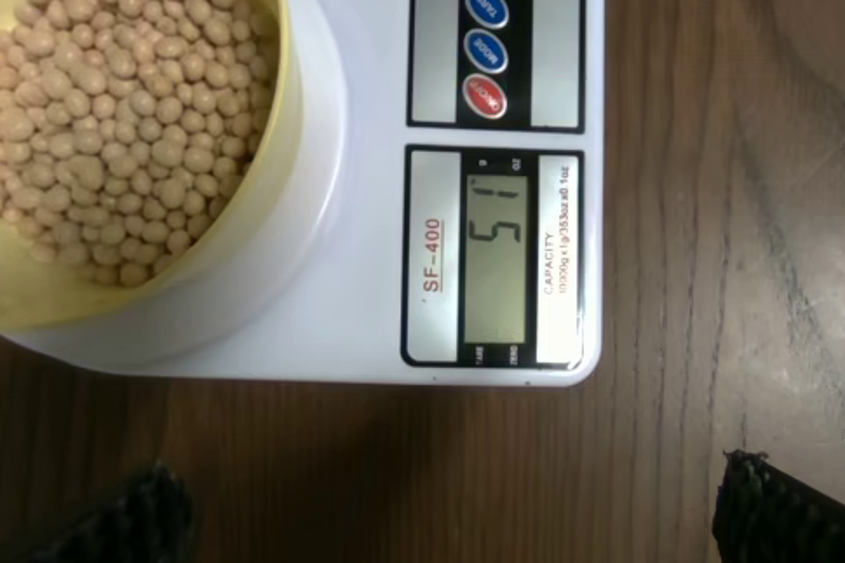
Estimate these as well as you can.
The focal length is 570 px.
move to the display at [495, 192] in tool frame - The gripper should go 13 millimetres right, 23 millimetres up and 102 millimetres forward.
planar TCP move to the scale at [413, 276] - Left 12 millimetres, up 1 millimetre.
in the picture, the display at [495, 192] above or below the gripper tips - Above.
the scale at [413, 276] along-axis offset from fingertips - 88 millimetres.
